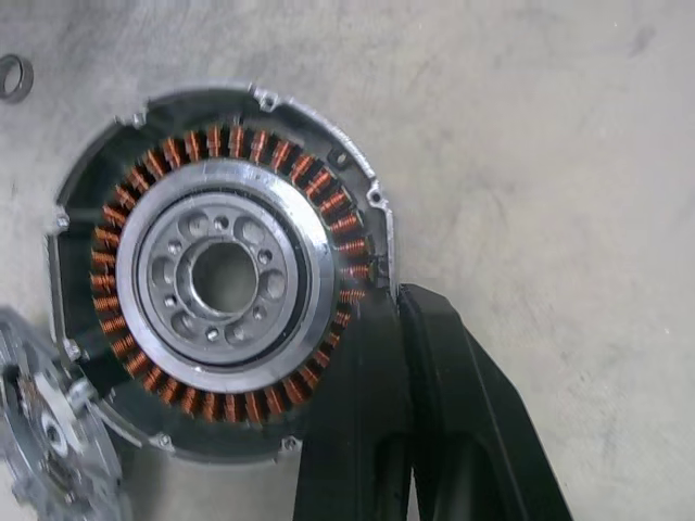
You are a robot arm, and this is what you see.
Query: The point at (412, 62): less than 5.4 cm from camera? (Y/N)
Result: N
Query: the depth at the point at (67, 188)? Give it in centimeters. Digits only.
Result: 11.0
Query: camera to the point at (476, 49) distance pls
Give it in centimeters. Digits only.
Result: 11.1
Query: What's the depth to the point at (282, 361)? Give it in centimeters. Digits only.
Result: 10.3
Query: From the camera, how far is the point at (677, 283)? Give it in centimeters. Digits only.
Result: 9.8
